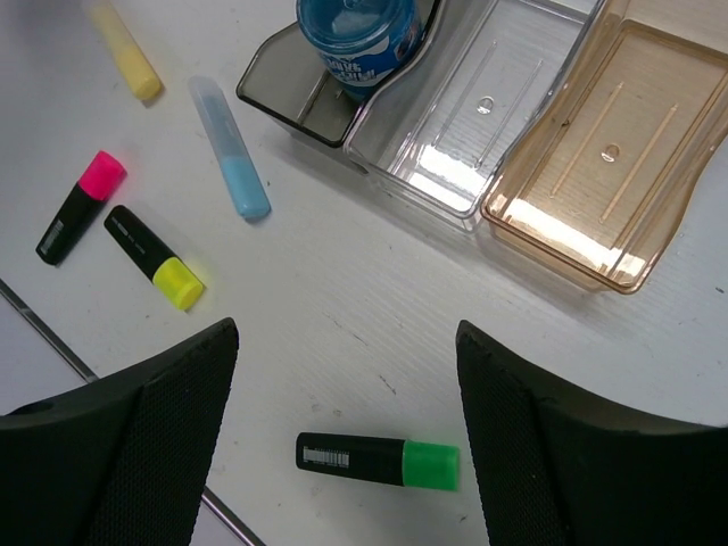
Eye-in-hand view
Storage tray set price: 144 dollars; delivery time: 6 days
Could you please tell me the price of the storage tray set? 144 dollars
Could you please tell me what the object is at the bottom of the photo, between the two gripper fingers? It is a highlighter with a black body and a green cap.
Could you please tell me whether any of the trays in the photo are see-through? Yes, there are see-through trays in the photo.
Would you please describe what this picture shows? A robot gripper's two dark fingers reach over a pale surface with several highlighters, pale blue and yellow sticks, a thin rod, and see-through trays, one of which holds a blue container.
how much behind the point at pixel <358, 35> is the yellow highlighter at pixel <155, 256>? about 3.9 inches
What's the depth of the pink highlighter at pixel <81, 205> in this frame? about 14.2 inches
